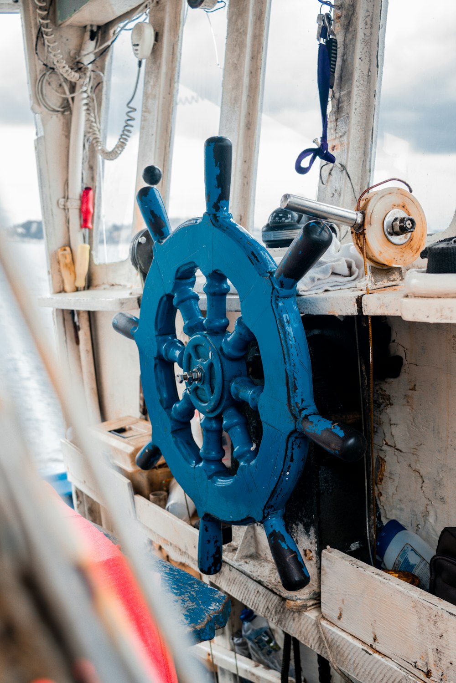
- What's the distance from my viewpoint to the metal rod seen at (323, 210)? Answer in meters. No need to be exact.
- Estimated at 1.59 m.
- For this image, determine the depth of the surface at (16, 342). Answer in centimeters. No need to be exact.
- Roughly 99 cm from the viewpoint.
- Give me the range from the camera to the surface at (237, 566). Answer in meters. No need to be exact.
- The surface at (237, 566) sits about 1.87 m away.
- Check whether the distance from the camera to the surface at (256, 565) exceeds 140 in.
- no
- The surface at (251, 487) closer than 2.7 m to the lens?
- yes
